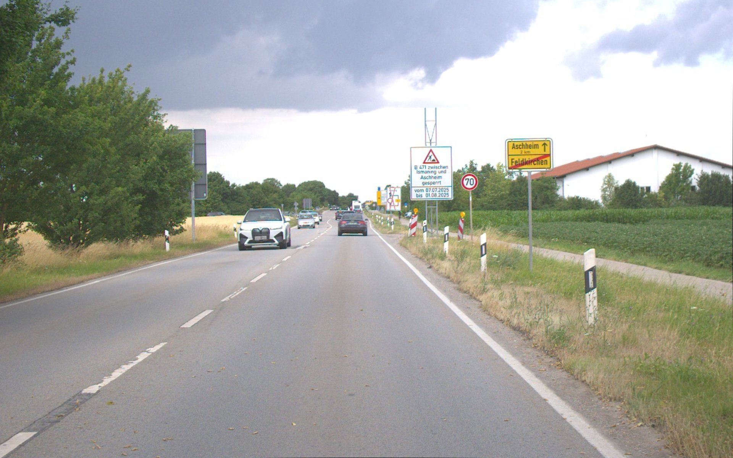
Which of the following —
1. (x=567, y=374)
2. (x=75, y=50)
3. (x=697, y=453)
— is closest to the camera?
(x=697, y=453)

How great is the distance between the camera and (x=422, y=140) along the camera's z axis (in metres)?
61.2

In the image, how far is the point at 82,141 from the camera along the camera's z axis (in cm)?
3505

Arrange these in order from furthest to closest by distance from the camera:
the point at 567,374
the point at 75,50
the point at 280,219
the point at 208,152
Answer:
the point at 208,152 > the point at 280,219 > the point at 75,50 > the point at 567,374

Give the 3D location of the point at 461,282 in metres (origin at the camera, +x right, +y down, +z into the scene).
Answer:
(2.06, 1.22, 27.79)

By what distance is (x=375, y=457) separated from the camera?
317 inches

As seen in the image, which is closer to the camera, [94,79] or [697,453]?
[697,453]

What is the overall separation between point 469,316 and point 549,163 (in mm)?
8582

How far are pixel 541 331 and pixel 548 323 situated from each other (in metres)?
0.57

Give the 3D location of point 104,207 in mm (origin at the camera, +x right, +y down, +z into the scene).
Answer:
(-8561, -556, 43197)

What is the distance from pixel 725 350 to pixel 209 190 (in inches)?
2099

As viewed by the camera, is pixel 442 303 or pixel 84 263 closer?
pixel 442 303

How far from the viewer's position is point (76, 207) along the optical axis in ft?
144

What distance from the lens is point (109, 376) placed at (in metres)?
11.9

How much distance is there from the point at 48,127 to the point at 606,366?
24.3 meters

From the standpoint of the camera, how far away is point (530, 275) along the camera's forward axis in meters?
26.8

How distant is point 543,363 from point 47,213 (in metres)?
24.7

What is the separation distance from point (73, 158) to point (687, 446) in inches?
1122

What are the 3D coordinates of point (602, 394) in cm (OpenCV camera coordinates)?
(192, 137, 1054)

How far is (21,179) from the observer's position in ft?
116

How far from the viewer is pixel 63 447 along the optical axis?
830 centimetres

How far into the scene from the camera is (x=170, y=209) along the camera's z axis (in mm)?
55191
